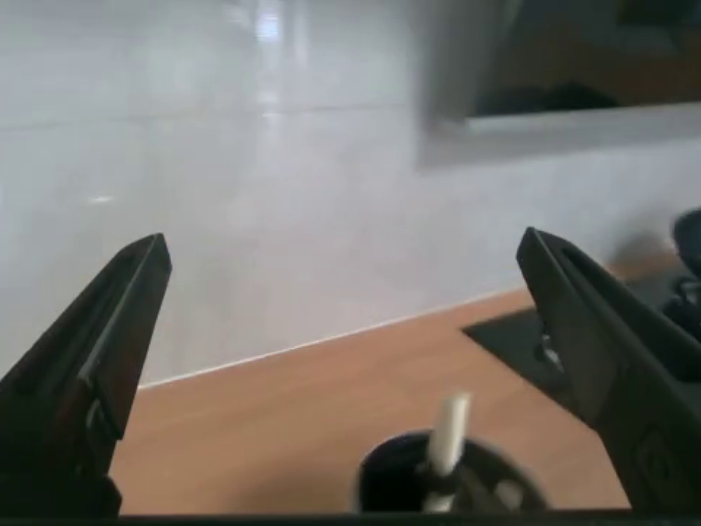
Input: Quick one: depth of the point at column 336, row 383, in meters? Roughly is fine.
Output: 0.77
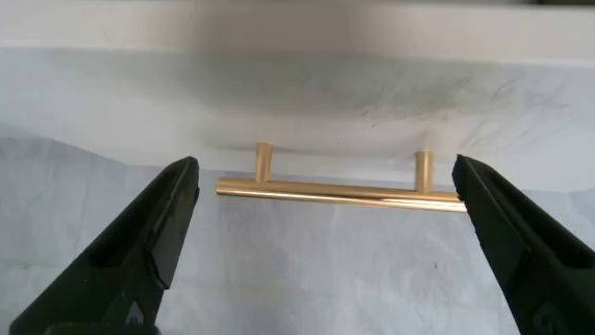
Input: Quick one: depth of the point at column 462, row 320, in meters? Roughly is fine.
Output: 0.61
